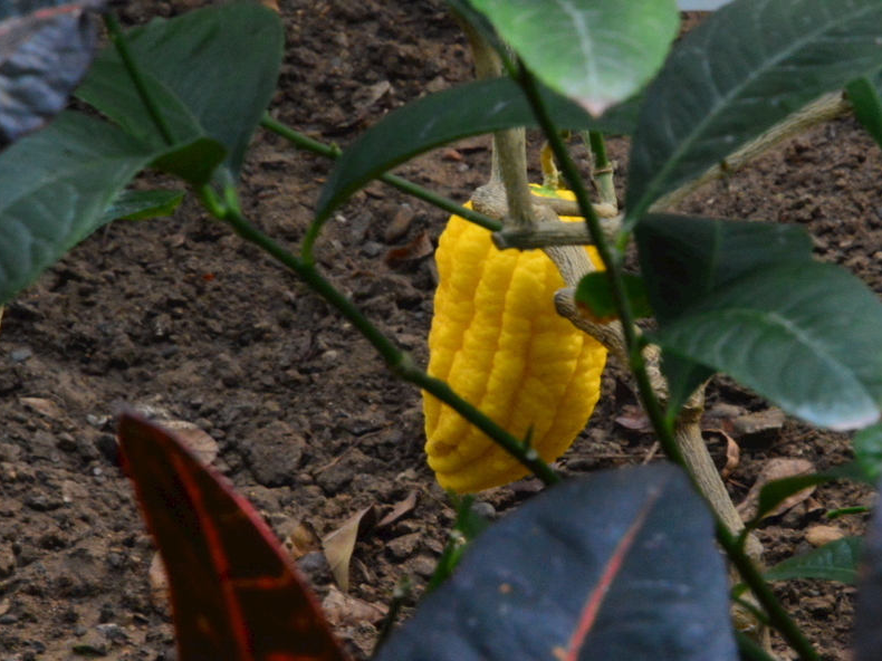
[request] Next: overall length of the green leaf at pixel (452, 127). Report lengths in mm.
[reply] My estimate is 131 mm.
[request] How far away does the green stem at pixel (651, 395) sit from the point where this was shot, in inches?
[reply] It's 26.0 in away.
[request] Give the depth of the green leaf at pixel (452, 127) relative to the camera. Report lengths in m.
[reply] Estimated at 0.678 m.
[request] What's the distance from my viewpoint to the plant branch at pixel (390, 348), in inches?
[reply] It's about 26.7 in away.
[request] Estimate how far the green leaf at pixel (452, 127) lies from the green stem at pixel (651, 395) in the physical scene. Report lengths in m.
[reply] It comes to 0.138 m.
